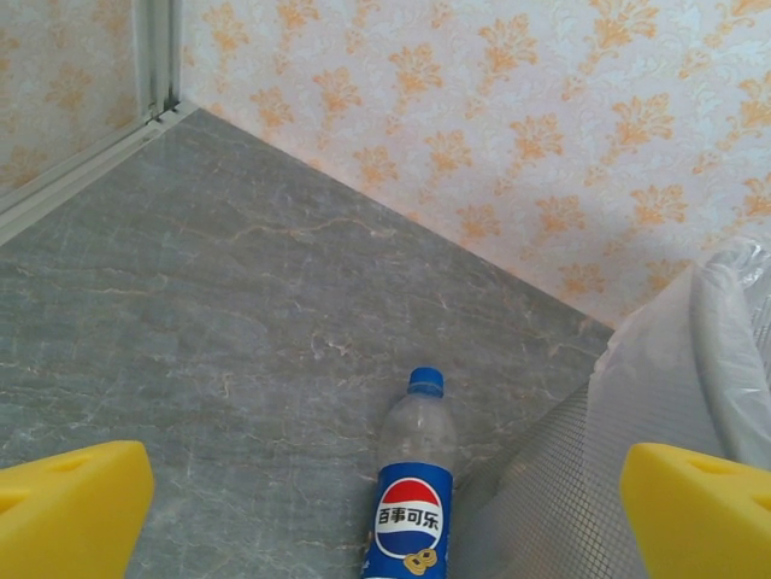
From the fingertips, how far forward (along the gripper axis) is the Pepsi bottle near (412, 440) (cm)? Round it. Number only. 21
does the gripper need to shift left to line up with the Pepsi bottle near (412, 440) no
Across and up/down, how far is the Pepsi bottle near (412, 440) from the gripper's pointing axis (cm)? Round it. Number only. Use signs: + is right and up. (2, -19)
